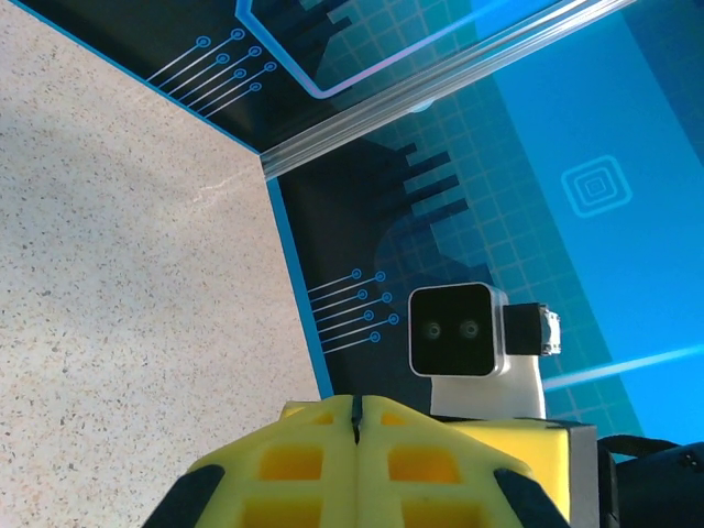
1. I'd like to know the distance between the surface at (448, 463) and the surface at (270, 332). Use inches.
21.5
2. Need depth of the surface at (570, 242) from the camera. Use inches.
24.2
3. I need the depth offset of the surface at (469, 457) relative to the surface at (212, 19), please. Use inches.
-17.4
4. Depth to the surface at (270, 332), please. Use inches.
23.4
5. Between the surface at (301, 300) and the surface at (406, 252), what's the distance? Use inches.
7.7
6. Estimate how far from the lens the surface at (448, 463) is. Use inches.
2.7
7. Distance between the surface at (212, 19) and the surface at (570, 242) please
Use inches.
22.0
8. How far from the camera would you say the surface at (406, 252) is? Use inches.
28.1
